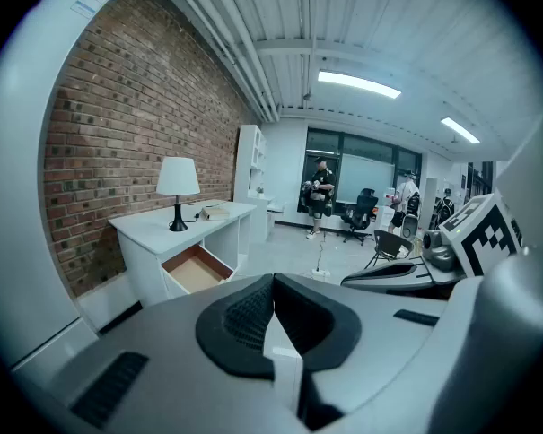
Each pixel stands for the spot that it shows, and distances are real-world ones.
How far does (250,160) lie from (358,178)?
9.711ft

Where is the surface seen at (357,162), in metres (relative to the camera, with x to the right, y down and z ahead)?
(2.329, -1.440, 3.154)

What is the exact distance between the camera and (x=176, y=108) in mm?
799

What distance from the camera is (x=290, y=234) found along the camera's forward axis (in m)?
2.84

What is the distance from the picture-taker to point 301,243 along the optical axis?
2.47 metres

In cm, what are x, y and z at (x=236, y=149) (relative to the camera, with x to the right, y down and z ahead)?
(-57.4, -111.2, 203.6)

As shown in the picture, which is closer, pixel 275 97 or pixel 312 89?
pixel 312 89

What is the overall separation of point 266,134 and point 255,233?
243.4 centimetres

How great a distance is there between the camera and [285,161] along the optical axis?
10.173 feet

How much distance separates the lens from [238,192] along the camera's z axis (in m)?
2.13

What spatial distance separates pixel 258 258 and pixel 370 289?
1.78 metres

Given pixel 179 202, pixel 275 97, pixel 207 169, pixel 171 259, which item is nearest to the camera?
pixel 171 259

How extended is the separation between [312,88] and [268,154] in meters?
1.73

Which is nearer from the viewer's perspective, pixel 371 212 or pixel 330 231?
pixel 371 212

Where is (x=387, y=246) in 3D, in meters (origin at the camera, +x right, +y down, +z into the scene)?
(1.361, 0.358, 1.316)

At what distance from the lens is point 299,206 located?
3291mm

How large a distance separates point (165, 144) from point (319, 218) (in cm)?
282.2

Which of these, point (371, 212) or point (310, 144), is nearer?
point (371, 212)

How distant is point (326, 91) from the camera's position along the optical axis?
190.3 centimetres

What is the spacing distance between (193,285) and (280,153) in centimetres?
315.6

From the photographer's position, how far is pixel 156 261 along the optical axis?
46.8 cm

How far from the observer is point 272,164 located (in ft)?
10.33

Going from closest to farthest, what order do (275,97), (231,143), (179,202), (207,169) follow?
(179,202)
(207,169)
(231,143)
(275,97)
